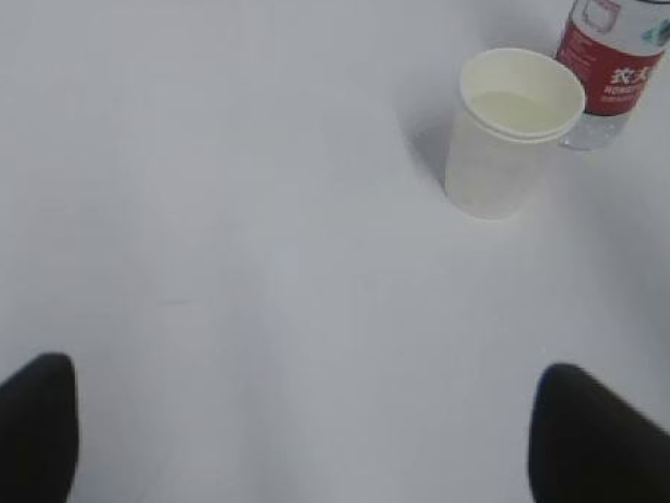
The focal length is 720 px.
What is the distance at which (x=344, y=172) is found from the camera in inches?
18.93

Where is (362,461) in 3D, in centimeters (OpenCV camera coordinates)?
(1.3, 10.3, 36.8)

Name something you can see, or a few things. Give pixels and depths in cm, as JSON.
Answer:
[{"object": "cup", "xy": [504, 137], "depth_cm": 40.7}]

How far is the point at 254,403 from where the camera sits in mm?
381

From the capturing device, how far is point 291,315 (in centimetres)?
41.3

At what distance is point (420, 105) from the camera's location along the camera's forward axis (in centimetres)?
52.6

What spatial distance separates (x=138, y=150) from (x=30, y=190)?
0.074m

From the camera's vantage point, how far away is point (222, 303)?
1.360 ft

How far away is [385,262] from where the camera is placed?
0.440 meters

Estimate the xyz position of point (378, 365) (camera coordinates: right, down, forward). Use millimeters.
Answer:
(23, 62, 400)

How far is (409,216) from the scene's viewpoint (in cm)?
46.3

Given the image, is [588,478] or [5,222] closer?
[588,478]

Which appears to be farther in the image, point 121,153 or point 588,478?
point 121,153

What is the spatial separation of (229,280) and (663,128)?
1.084 feet

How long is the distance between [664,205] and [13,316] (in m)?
0.408

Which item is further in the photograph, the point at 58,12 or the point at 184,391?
the point at 58,12

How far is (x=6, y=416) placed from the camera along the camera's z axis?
3.74 inches

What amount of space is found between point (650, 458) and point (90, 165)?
433mm
